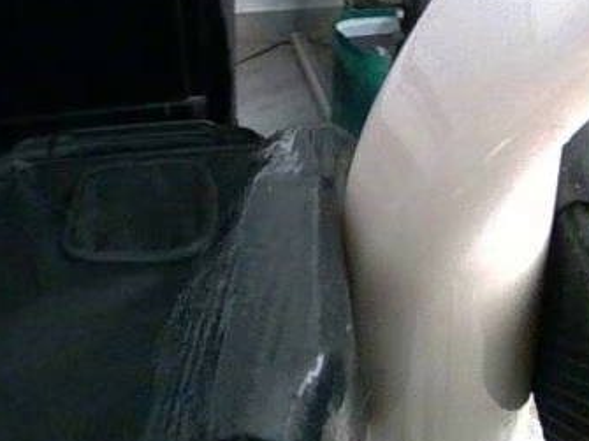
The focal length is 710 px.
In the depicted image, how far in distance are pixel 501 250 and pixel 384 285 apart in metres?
0.01

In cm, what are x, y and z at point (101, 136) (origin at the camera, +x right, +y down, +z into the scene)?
(-25.4, -11.3, 93.9)

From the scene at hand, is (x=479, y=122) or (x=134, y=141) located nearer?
(x=479, y=122)

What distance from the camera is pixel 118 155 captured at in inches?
36.24

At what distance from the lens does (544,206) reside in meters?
0.06

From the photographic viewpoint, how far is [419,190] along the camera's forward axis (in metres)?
0.06

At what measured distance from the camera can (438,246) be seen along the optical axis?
63 millimetres

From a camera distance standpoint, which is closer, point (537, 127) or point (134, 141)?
point (537, 127)

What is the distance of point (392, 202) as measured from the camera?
0.215 ft

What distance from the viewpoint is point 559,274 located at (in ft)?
0.21

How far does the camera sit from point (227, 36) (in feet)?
3.04

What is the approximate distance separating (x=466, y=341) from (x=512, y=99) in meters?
0.02

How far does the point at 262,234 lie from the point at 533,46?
0.03 m

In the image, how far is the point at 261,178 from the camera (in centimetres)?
7.3

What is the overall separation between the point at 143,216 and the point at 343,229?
2.602 ft

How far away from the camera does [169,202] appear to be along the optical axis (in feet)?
2.82

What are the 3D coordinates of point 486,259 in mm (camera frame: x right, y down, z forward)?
(17, 3, 62)

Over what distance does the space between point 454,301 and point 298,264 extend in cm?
1.6

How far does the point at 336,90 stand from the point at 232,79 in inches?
7.81

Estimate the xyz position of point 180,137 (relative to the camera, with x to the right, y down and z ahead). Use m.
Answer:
(-0.151, -0.111, 0.939)
